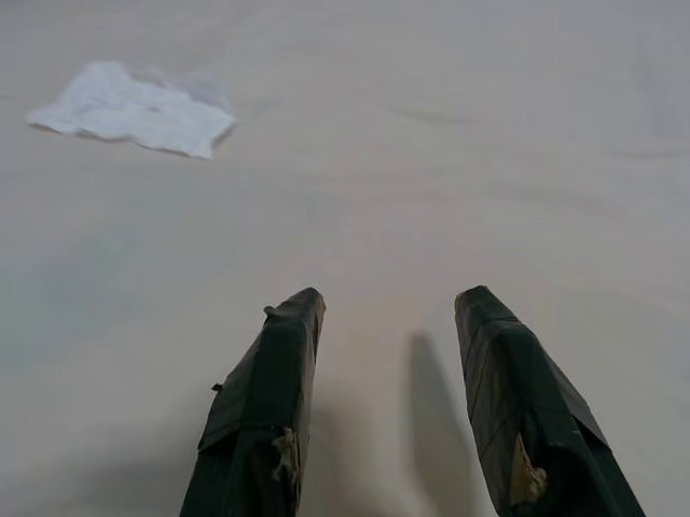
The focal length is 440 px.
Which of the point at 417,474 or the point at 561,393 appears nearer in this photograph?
the point at 561,393

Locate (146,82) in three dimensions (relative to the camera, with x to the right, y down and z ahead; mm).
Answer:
(-111, -94, 243)

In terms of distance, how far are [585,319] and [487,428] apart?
0.279 feet

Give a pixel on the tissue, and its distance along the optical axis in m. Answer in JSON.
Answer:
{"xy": [135, 108], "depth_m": 0.226}

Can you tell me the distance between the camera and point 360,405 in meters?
0.124

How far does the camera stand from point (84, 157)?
0.200m

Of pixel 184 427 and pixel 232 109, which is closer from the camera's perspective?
pixel 184 427

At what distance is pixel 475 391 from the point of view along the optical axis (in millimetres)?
90

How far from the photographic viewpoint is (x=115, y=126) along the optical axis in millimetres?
216

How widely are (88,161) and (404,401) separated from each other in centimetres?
17.4

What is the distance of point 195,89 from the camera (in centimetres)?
23.9

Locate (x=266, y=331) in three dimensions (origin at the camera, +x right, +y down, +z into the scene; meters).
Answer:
(-0.014, 0.014, 0.079)

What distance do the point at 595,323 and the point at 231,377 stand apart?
0.405ft

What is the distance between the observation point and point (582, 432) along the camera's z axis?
2.55 inches

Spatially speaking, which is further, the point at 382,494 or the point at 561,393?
the point at 382,494

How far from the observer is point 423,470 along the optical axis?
113 mm

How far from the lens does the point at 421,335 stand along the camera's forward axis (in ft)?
0.457

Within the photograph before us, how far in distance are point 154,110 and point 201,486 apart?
8.33 inches
